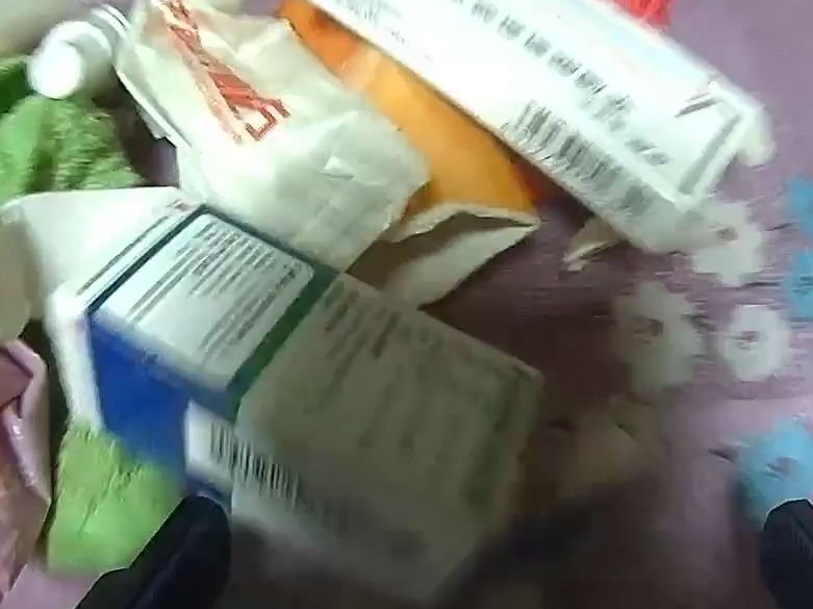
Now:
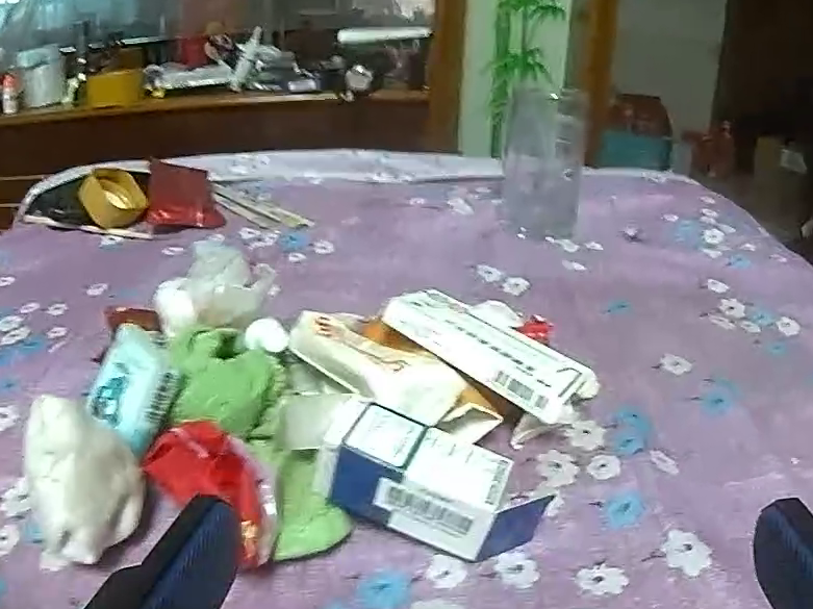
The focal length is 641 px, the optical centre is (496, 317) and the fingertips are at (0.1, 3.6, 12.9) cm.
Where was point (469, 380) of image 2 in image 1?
[466, 129]
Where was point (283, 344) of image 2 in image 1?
[96, 71]
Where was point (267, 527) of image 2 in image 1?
[3, 527]
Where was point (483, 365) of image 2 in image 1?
[502, 93]
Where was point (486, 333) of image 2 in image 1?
[524, 4]
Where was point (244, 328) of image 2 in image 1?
[32, 52]
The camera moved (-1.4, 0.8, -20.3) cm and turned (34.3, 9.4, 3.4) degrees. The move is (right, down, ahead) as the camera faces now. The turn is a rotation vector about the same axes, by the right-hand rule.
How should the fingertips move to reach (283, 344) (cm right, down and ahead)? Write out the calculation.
Match in image 1: (96, 71)
Lens distortion: too large to triangulate
Depth ≈ 32.0 cm
Right of the camera ≈ -11.1 cm
Down from the camera ≈ 1.4 cm
From the fingertips = (right, down, depth) - fingertips = (-11.1, 1.4, 32.0) - (0.1, 3.6, 12.9) = (-11.2, -2.2, 19.1) cm
Would the fingertips close on that exact spot? no
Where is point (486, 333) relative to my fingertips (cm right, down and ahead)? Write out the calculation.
Match in image 1: (524, 4)
Lens distortion: too large to triangulate
Depth ≈ 35.9 cm
Right of the camera = (x - centre x) * depth / focal length = (486 - 496) * 35.9 / 641 = -0.6 cm
Down from the camera = (y - centre y) * depth / focal length = (333 - 317) * 35.9 / 641 = 0.9 cm
From the fingertips = (right, down, depth) - fingertips = (-0.6, 0.9, 35.9) - (0.1, 3.6, 12.9) = (-0.7, -2.7, 23.0) cm
Would the fingertips close on that exact spot? no
